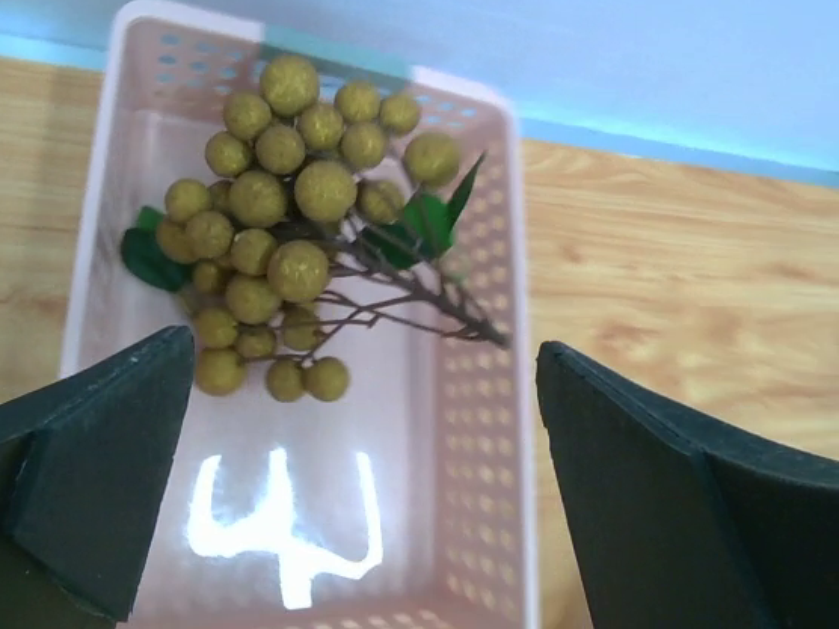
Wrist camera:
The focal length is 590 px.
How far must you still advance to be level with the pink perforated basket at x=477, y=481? 3.7 cm more.
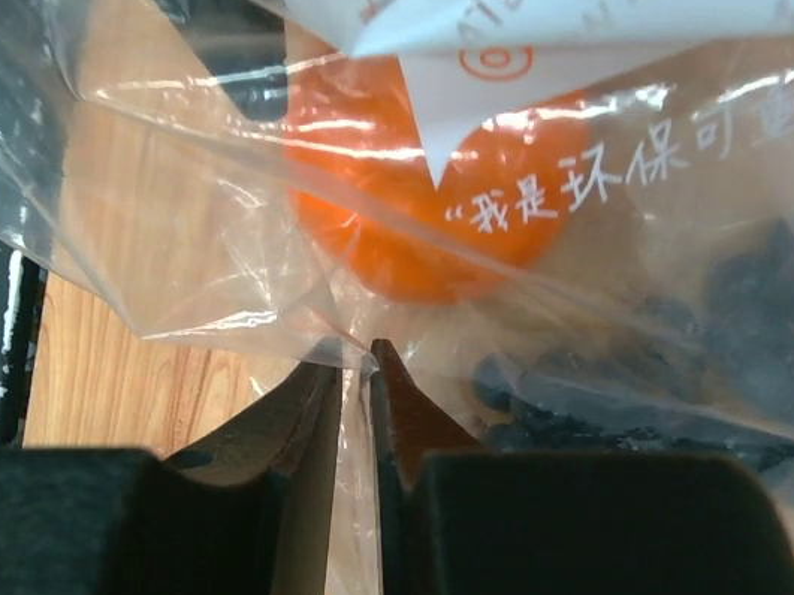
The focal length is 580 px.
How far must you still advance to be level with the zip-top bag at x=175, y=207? 7.0 cm more.
